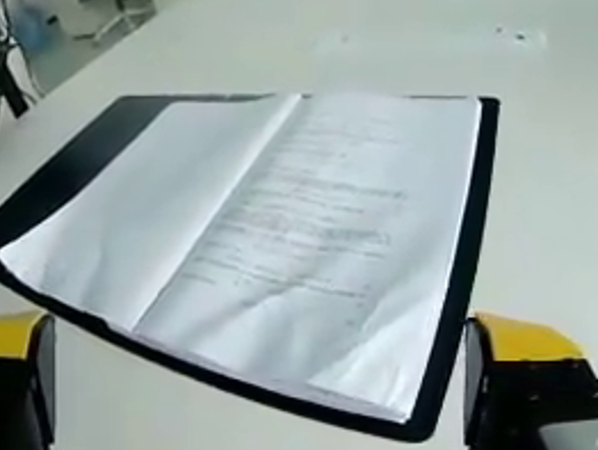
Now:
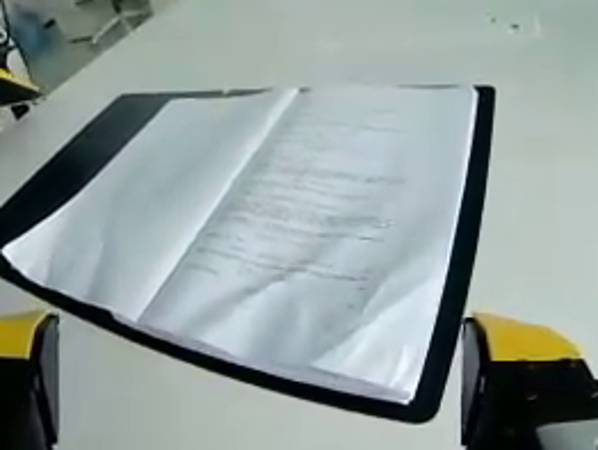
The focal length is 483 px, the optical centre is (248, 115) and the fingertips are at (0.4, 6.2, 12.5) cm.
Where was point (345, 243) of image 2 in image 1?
[344, 257]
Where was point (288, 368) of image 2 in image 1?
[285, 384]
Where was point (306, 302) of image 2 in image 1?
[304, 317]
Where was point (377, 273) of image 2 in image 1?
[376, 289]
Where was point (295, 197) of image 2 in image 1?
[295, 208]
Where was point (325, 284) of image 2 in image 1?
[323, 299]
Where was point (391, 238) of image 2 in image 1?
[391, 254]
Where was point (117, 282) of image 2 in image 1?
[113, 289]
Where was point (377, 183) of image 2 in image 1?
[379, 197]
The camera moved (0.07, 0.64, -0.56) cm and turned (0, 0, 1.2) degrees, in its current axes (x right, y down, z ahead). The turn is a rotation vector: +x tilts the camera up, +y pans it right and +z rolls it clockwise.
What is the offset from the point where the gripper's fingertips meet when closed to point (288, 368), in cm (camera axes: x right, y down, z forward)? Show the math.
Same point in image 1: (285, 384)
Lens distortion: too large to triangulate
Depth by eye ≈ 23.8 cm
Right of the camera ≈ 2.2 cm
Down from the camera ≈ 13.9 cm
From the fingertips = (right, down, depth) - fingertips = (2.2, 13.9, 23.8) - (0.4, 6.2, 12.5) = (1.8, 7.7, 11.3) cm
Is that point where the fingertips would close? no
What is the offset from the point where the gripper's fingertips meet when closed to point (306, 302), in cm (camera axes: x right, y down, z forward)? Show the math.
Same point in image 1: (304, 317)
Lens distortion: too large to triangulate
Depth by eye ≈ 27.2 cm
Right of the camera ≈ 3.5 cm
Down from the camera ≈ 11.2 cm
From the fingertips = (right, down, depth) - fingertips = (3.5, 11.2, 27.2) - (0.4, 6.2, 12.5) = (3.1, 5.0, 14.7) cm
Is that point where the fingertips would close? no
